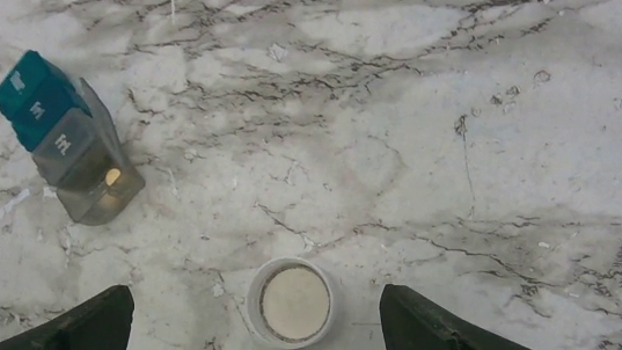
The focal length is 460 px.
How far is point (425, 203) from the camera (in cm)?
19.2
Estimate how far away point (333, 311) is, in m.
0.194
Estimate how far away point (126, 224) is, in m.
0.247
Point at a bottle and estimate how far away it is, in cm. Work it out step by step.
Location: (61, 125)
Edges: (34, 158), (107, 111)
Apparent span = √((107 - 34)² + (158 - 111)²) = 87 px
Real span ≈ 4.8 cm
Distance = focal length × real span / apparent span = 460 × 4.8 / 87 = 25.4 cm
